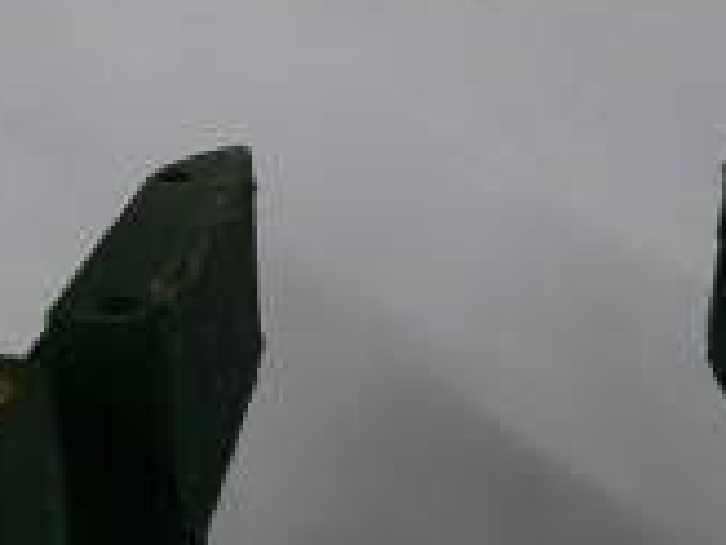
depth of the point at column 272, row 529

12.6 centimetres

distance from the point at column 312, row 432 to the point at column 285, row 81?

6.4 centimetres

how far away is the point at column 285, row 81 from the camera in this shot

16.6 centimetres

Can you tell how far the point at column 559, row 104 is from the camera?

16.6 centimetres

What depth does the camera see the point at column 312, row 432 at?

13.3 centimetres

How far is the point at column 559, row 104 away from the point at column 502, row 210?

2.6 centimetres

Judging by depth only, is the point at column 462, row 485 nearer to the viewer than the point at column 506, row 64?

yes

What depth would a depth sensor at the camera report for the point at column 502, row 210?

15.4 centimetres

